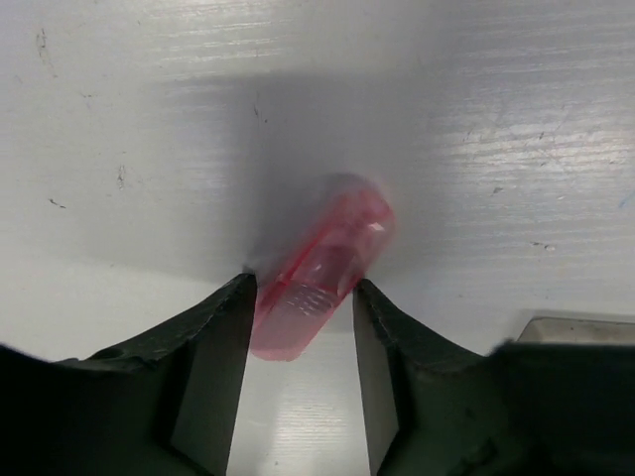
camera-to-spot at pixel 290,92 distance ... 11 centimeters.
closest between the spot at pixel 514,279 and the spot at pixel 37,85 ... The spot at pixel 37,85.
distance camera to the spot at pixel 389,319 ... 10 centimeters.
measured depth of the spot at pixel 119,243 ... 14 centimeters.
